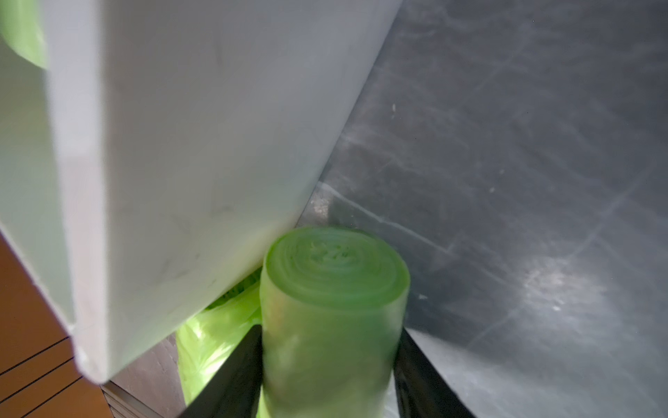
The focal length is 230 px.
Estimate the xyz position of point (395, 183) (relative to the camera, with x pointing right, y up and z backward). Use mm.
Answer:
(26, 8, -89)

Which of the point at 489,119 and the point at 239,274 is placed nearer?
the point at 489,119

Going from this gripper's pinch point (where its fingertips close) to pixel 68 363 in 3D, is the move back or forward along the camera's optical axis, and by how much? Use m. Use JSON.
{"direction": "forward", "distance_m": 0.308}

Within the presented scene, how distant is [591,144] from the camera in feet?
0.206

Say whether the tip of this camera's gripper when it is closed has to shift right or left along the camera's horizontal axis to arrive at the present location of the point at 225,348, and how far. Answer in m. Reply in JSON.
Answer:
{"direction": "left", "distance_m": 0.041}

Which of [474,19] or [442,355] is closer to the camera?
[474,19]

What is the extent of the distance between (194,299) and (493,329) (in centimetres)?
10.6

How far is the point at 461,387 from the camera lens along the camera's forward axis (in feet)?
0.322

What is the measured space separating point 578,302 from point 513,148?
0.049 metres

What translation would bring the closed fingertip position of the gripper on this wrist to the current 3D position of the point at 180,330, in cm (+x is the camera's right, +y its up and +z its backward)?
(-6.9, -0.4, -1.4)

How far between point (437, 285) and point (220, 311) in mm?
86

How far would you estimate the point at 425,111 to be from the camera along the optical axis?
3.10 inches

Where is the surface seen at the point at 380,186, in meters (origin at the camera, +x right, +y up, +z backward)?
(0.021, 0.007, -0.092)

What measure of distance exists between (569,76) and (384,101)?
0.049 meters

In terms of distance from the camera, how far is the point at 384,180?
9.1cm

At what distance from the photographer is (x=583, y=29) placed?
2.30 inches

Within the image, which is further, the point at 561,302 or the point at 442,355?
the point at 442,355

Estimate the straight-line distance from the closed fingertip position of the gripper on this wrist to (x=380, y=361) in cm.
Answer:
2.7

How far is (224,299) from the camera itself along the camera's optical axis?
96 mm

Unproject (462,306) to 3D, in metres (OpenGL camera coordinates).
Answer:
(0.052, -0.036, -0.089)

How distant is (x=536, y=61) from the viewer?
0.209ft

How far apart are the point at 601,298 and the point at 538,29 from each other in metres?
0.074

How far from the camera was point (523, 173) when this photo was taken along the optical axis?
0.232 feet

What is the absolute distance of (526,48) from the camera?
64mm

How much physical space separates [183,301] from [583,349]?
4.99 inches
